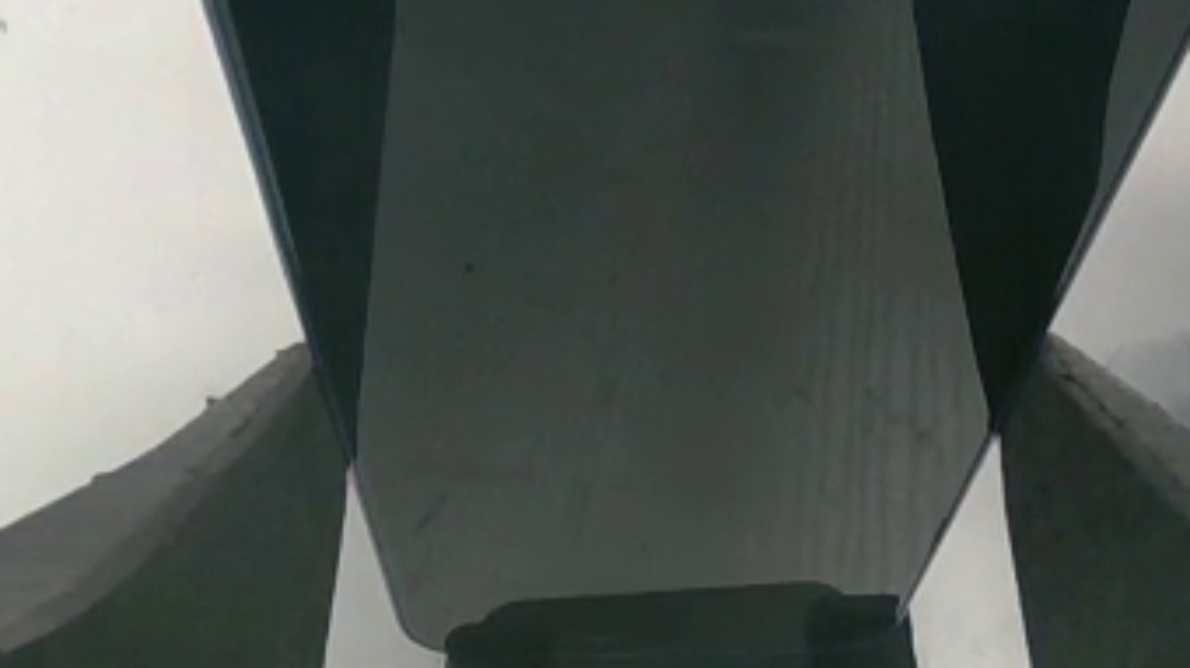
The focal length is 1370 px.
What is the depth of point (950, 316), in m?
0.130
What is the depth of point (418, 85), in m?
0.102
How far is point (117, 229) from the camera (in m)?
0.264
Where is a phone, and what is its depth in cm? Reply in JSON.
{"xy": [694, 124], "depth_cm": 10.6}
